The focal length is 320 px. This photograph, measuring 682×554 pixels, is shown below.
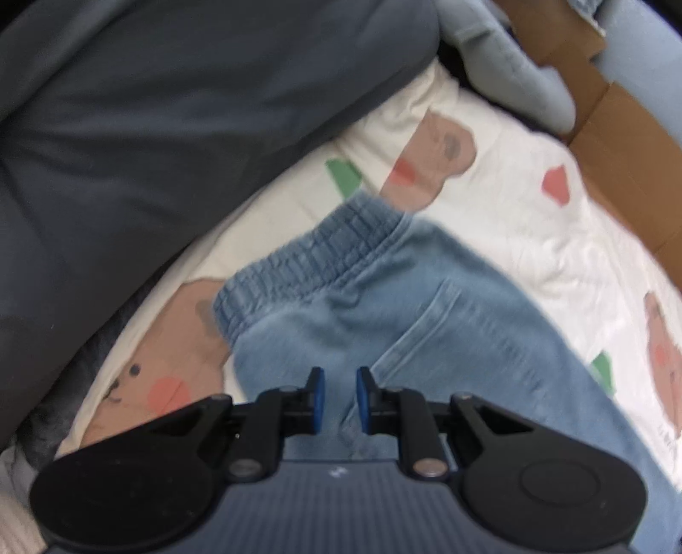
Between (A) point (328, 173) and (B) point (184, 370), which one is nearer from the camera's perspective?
(B) point (184, 370)

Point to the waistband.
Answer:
[307,260]

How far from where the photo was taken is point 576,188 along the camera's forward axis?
332 millimetres

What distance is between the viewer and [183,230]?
23.2 centimetres

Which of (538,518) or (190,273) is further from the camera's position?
(190,273)

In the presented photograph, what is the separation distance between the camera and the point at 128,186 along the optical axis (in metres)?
0.170

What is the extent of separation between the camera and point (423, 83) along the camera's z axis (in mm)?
304

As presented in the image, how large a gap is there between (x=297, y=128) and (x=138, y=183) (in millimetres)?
148

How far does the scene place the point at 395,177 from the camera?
0.309m

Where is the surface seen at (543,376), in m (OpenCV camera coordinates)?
(0.164, 0.066, 0.210)

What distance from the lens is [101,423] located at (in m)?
0.194

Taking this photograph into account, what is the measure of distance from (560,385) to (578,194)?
29.1cm

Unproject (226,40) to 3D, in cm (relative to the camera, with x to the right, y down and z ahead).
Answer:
(-7.9, -17.8, 15.8)

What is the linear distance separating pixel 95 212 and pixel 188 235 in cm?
9.1

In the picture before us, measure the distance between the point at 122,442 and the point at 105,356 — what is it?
0.226 m

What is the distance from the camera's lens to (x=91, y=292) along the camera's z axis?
7.24 inches

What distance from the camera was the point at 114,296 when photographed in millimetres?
210

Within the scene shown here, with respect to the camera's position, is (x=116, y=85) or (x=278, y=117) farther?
(x=278, y=117)
